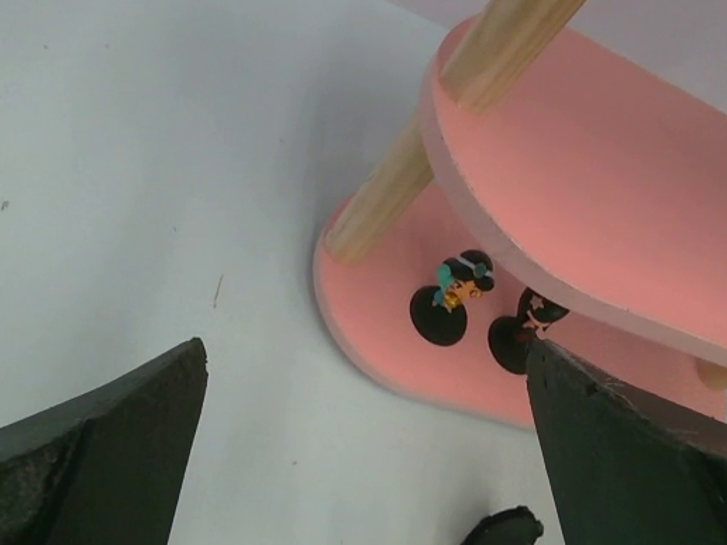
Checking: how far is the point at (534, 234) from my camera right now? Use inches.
I'd say 9.1 inches.

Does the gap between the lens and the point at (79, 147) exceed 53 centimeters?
No.

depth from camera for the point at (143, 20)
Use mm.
The camera is 449 millimeters from the point at (143, 20).

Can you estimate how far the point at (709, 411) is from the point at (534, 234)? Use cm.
Looks like 36.1 centimeters.

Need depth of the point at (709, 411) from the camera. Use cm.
Its depth is about 47.2 centimeters.

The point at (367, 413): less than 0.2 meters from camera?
No.

